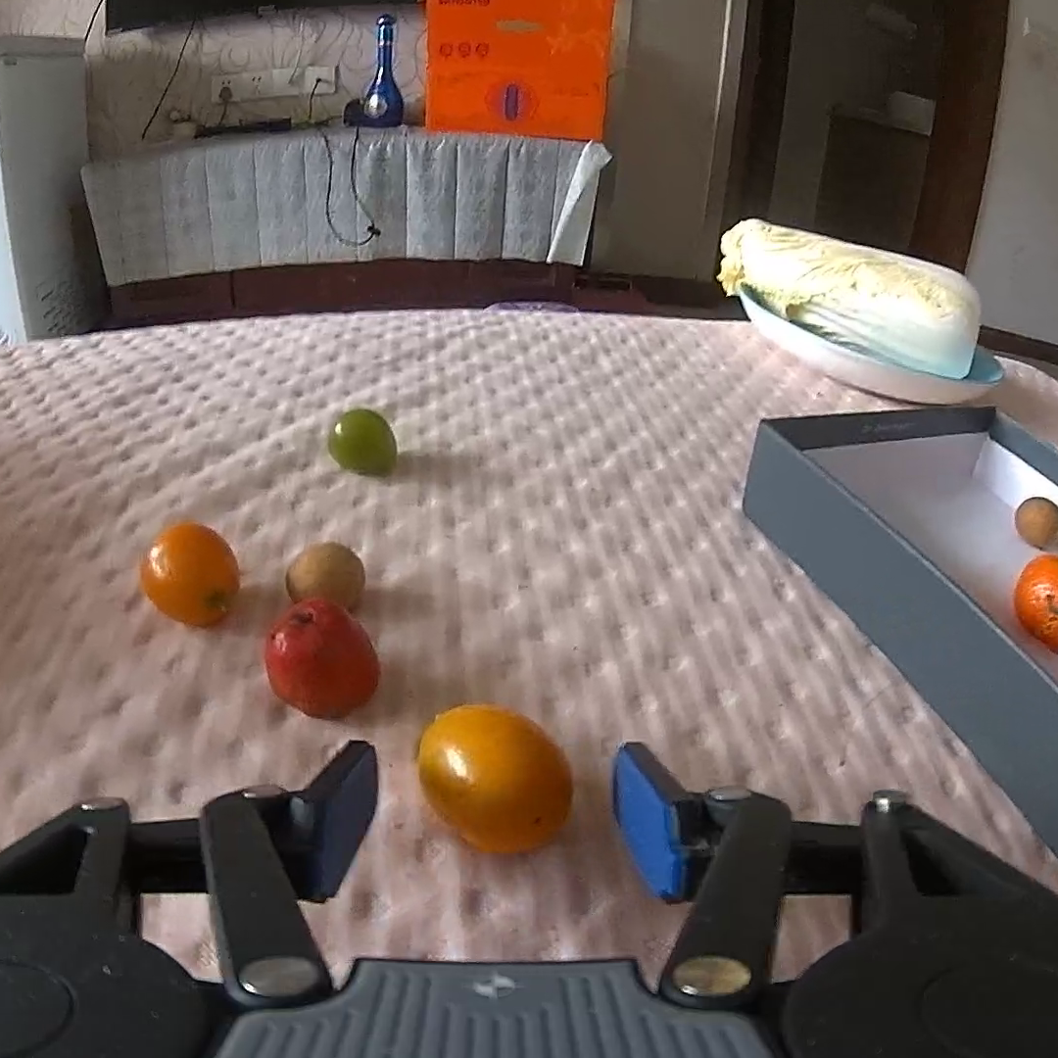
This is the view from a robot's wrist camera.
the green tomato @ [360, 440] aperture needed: 2.8cm
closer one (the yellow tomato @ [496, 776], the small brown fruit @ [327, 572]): The yellow tomato
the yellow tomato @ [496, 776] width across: 3.8cm
